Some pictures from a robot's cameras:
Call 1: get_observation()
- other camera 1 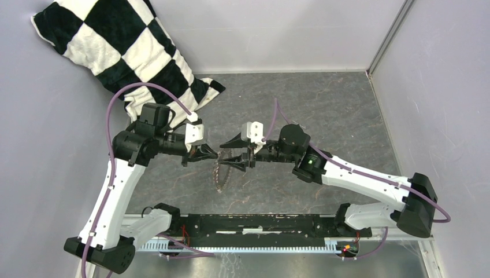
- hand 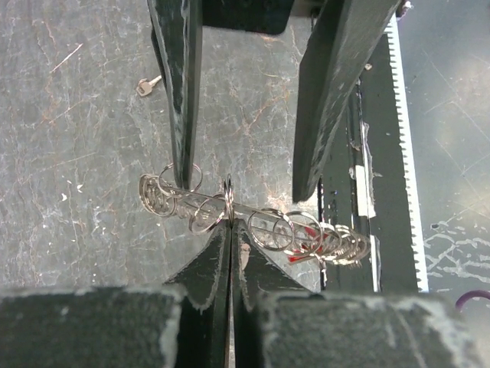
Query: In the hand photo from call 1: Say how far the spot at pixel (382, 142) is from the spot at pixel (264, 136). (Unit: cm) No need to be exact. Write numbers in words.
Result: Sixteen centimetres
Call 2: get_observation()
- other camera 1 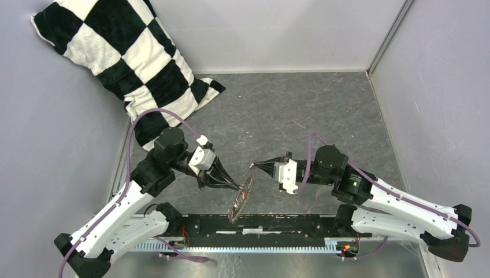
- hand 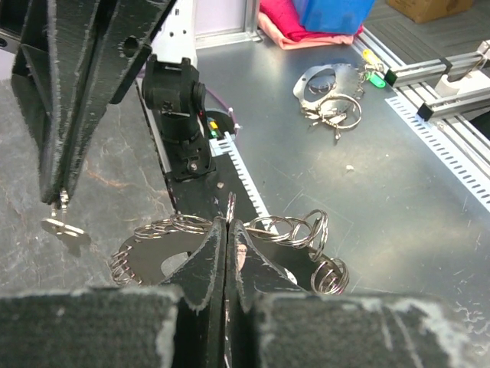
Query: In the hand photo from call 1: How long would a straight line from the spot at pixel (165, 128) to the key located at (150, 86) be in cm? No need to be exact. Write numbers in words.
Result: Seven centimetres
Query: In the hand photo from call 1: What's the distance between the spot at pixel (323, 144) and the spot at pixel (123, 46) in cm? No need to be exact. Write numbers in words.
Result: Fifty centimetres
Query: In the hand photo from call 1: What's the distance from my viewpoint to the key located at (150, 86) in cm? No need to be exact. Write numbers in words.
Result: Fifty centimetres
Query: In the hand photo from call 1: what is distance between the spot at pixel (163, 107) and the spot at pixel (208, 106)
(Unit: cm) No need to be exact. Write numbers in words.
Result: Seven centimetres
